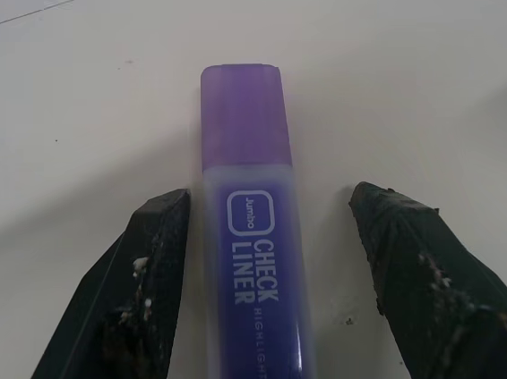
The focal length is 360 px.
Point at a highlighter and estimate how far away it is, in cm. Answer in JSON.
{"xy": [249, 185], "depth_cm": 9.5}
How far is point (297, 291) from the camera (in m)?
0.084
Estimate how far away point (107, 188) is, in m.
0.108
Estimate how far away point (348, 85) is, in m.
0.128
